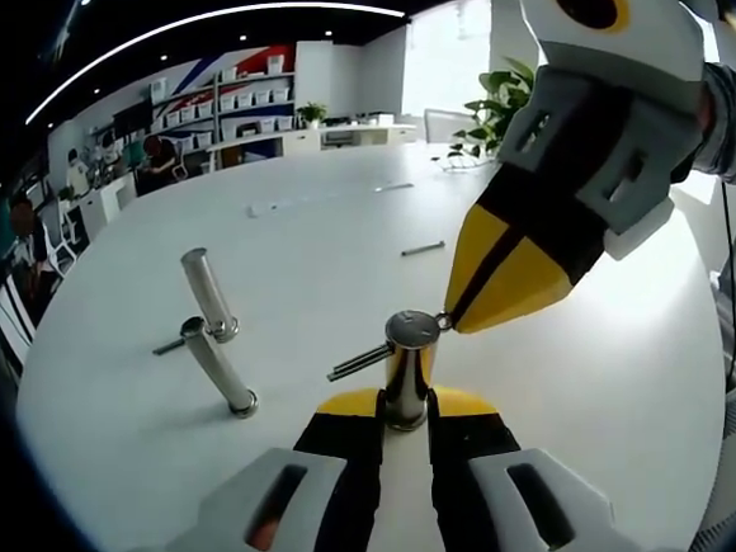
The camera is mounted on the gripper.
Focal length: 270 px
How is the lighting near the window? It is very bright there, with the window washed out and strong glare on the tabletop.
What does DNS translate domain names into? IP addresses
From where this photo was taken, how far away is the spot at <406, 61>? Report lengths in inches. 127.1 inches
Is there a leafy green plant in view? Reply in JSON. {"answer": "yes"}
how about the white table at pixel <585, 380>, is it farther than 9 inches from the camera no
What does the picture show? Two grippers with yellow tips work on a shiny metal cylinder on a white table, with other metal pins lying around and a room with shelves and people behind.
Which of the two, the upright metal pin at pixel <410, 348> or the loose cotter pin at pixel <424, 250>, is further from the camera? the loose cotter pin
